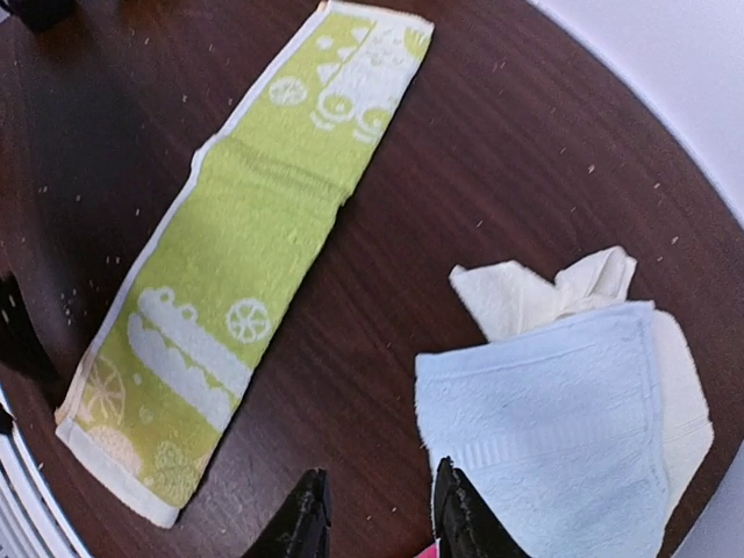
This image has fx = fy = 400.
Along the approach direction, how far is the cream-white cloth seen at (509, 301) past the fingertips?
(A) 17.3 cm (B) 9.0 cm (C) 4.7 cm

(A) 17.3 cm

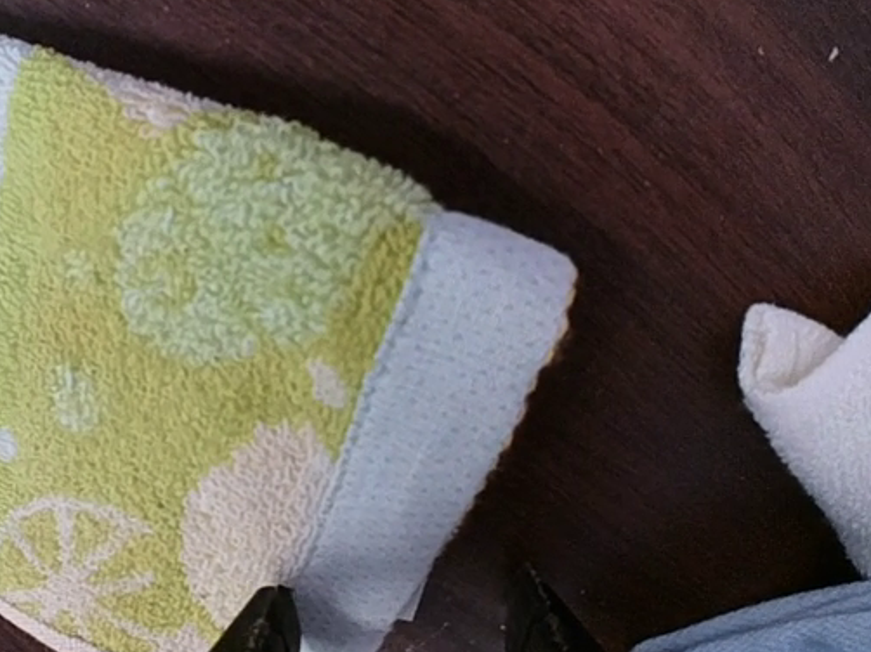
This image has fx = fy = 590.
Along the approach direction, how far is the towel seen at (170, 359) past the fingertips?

1.0 cm

